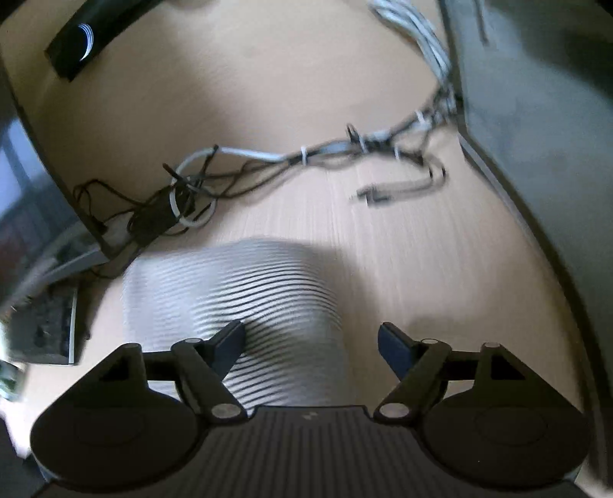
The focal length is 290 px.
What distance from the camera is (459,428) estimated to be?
1.87 inches

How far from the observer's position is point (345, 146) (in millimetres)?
329

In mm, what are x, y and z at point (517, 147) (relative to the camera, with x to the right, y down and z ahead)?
(159, -88, 169)

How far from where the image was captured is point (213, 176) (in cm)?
35.2

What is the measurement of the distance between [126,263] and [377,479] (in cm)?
44.6

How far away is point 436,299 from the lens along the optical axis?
0.19 m

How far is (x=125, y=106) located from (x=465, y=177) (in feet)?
1.45

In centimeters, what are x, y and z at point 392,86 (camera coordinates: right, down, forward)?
(9.5, -20.8, 28.7)

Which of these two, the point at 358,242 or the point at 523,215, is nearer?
the point at 523,215

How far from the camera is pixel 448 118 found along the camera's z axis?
0.28 metres

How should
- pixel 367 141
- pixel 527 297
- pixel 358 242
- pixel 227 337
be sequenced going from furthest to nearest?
pixel 367 141 → pixel 358 242 → pixel 527 297 → pixel 227 337

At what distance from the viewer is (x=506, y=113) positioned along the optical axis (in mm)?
168

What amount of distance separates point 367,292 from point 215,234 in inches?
7.97

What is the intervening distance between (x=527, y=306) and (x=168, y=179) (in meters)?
0.47

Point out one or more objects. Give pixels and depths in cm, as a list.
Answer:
- pale wooden desk (267, 95): 30.4 cm

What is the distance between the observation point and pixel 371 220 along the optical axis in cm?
26.0

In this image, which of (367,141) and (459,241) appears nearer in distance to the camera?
(459,241)

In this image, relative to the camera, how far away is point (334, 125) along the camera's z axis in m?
0.33
